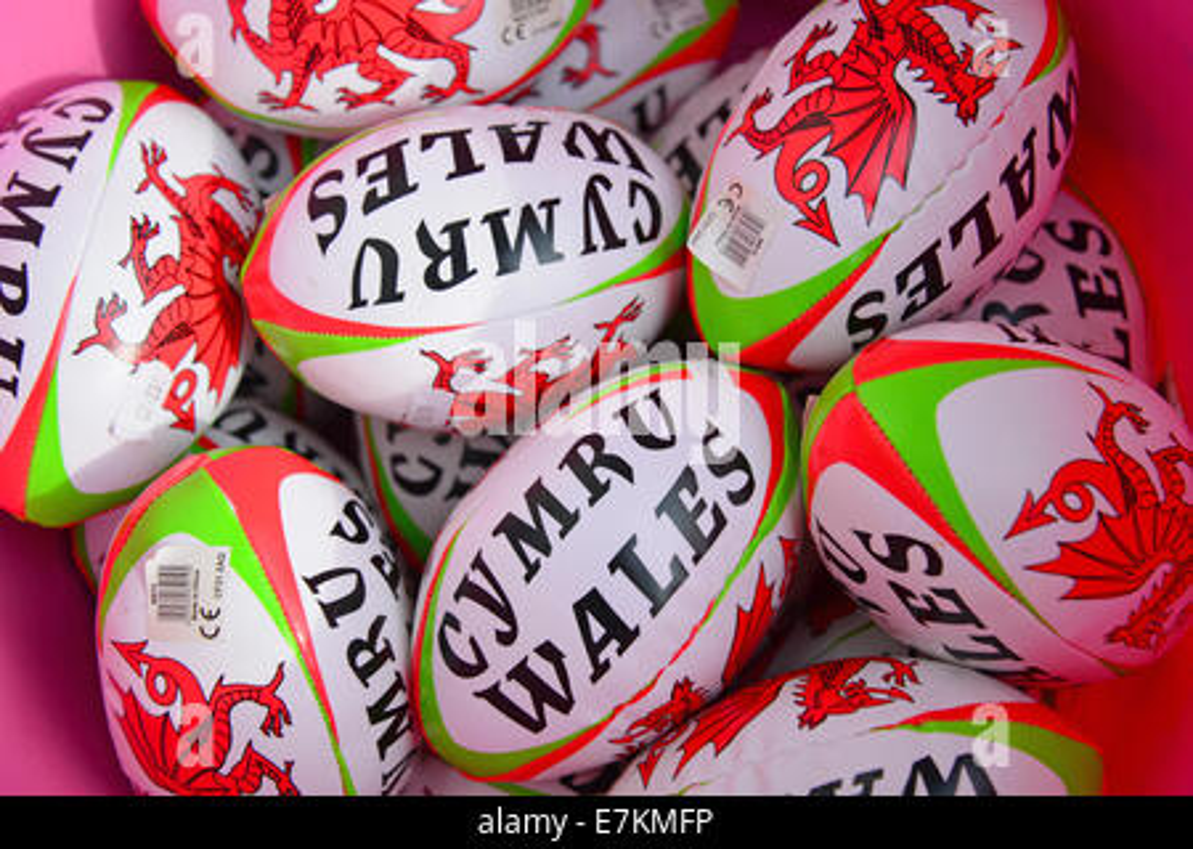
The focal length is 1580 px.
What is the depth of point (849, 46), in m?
0.518
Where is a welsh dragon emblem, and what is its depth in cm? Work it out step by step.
Location: (186, 285)
Edges: (173, 425), (194, 176)
Apparent size = sqrt((194 - 173)**2 + (425 - 176)**2) = 250 px
Physical size ~ 8.8 cm
Distance = focal length * physical size / apparent size = 1580 * 8.8 / 250 = 55.6 cm
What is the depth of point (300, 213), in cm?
53.5
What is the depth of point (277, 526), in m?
0.516
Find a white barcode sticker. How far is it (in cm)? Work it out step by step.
Location: (733, 237)
Edges: (730, 287), (735, 184)
Apparent size = sqrt((735 - 730)**2 + (287 - 184)**2) = 103 px
Physical size ~ 3.4 cm
Distance = focal length * physical size / apparent size = 1580 * 3.4 / 103 = 52.2 cm
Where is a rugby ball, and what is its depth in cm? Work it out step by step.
Location: (870, 738)
Edges: (626, 770), (1082, 738)
Apparent size = sqrt((1082 - 626)**2 + (770 - 738)**2) = 457 px
Physical size ~ 14.4 cm
Distance = focal length * physical size / apparent size = 1580 * 14.4 / 457 = 49.8 cm
